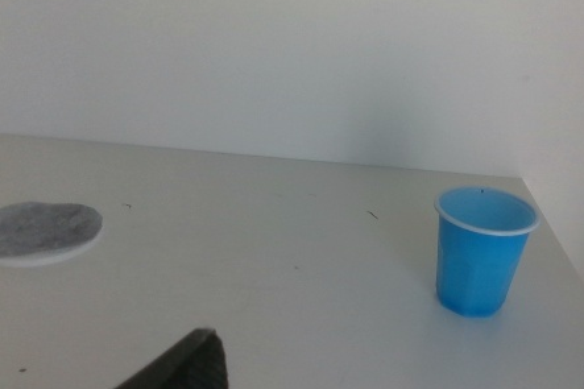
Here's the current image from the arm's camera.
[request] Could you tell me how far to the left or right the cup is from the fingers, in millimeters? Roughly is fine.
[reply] right 61
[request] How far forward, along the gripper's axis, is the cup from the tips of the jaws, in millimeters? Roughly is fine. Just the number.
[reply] 251
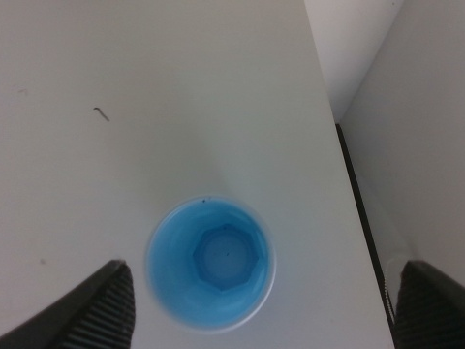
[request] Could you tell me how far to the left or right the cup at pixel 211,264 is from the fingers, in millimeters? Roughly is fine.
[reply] left 28
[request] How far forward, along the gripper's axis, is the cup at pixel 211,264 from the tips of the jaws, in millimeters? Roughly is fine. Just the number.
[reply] 169
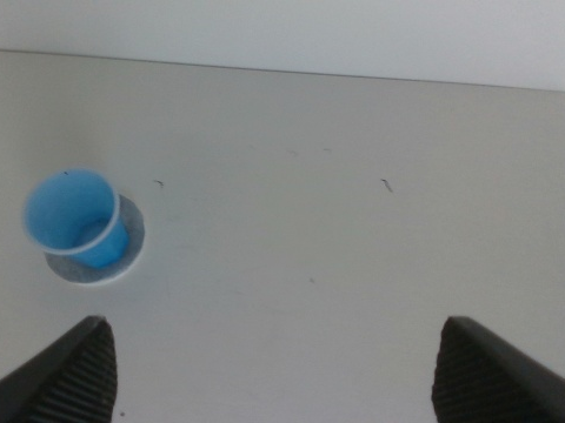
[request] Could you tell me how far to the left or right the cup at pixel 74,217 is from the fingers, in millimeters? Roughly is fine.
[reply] left 153
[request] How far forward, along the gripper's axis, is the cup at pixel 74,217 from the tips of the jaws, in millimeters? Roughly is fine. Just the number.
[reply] 318
